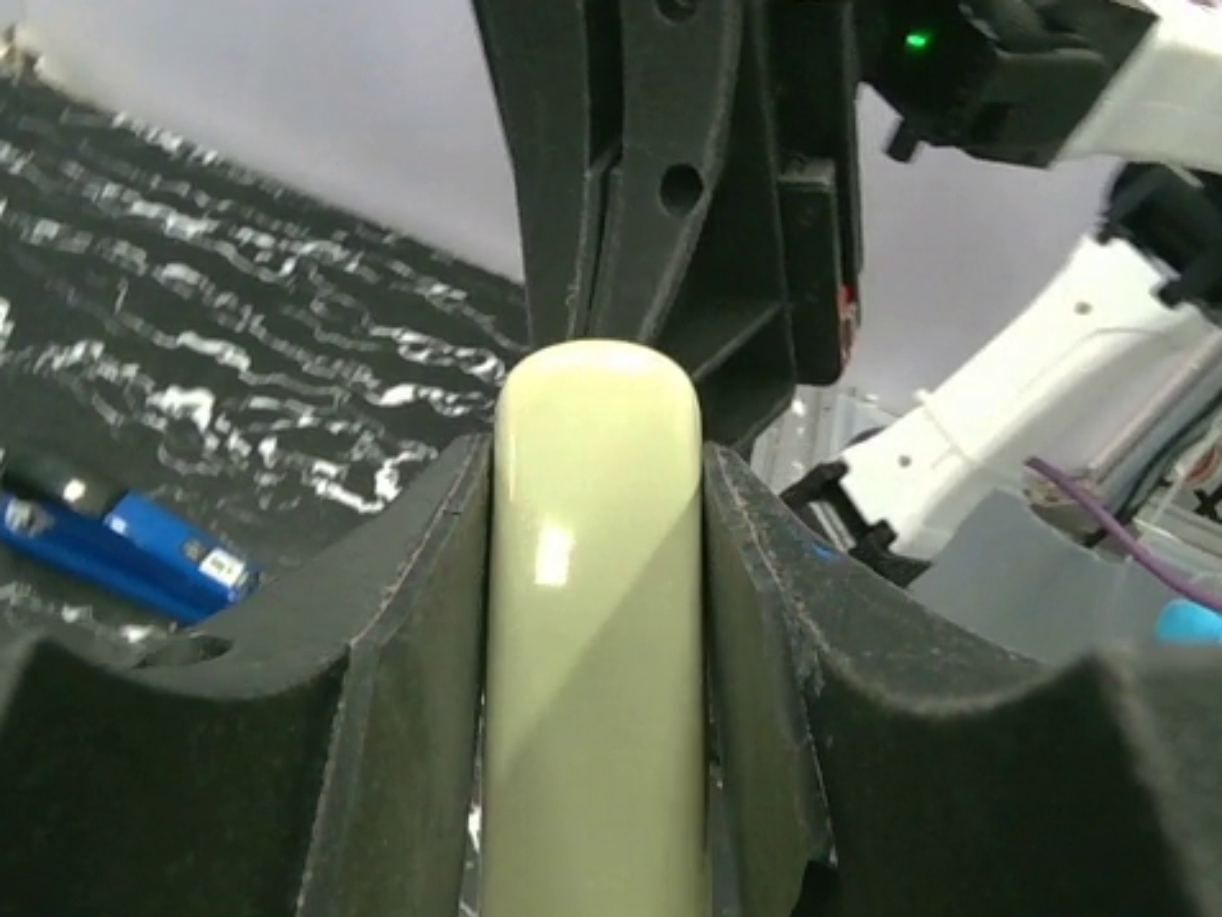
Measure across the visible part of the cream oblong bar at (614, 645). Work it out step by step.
Real size ≈ 2.6 cm
Edges: (488, 645), (700, 645)
Apparent size = 700 − 488 = 212 px
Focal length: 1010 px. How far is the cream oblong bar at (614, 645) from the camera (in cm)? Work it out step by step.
Depth = focal length × real size / apparent size = 1010 × 2.6 / 212 = 12.4 cm
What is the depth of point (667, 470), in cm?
12.7
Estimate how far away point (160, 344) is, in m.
0.681
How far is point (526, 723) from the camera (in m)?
0.121
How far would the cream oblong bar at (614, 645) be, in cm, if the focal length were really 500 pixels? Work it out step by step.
Depth = focal length × real size / apparent size = 500 × 2.6 / 212 = 6.1 cm
